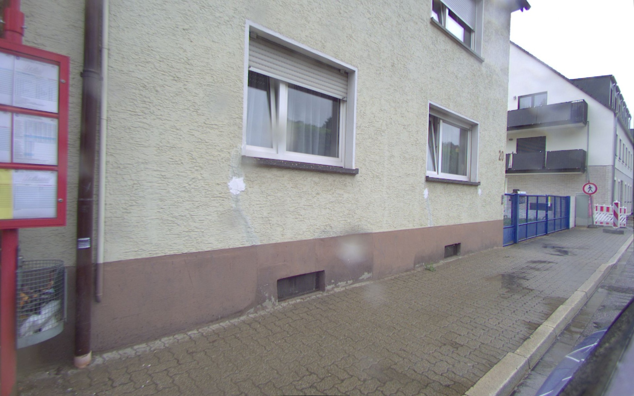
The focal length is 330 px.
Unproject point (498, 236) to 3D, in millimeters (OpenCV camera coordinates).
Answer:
(4916, 1074, 8677)

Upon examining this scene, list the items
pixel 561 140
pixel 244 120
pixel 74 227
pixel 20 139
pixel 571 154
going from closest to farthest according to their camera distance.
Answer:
1. pixel 20 139
2. pixel 74 227
3. pixel 244 120
4. pixel 571 154
5. pixel 561 140

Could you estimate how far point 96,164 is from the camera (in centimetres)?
259

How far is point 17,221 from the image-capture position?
196 cm

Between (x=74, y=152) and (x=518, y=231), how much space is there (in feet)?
36.7

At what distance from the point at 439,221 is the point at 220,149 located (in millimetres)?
4742

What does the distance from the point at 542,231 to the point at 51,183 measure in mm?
14486

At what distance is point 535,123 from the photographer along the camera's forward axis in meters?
21.5

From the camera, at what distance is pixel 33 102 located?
2038mm

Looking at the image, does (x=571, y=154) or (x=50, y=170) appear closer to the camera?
(x=50, y=170)

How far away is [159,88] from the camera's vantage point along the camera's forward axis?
9.51 feet

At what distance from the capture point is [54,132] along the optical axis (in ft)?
6.97

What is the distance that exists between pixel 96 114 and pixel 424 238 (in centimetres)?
535

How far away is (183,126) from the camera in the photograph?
3.08 metres

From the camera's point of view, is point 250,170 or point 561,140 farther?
point 561,140

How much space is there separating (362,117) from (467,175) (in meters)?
4.28

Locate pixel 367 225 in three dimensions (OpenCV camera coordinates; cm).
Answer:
(83, 45, 494)

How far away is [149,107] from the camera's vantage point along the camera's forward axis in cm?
285

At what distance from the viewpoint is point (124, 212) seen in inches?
108

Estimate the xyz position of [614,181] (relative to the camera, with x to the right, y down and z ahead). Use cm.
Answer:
(1796, -71, 1954)

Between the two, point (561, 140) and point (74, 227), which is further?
point (561, 140)

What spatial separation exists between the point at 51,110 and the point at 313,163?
2.84 meters

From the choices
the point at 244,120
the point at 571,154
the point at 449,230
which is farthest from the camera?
the point at 571,154
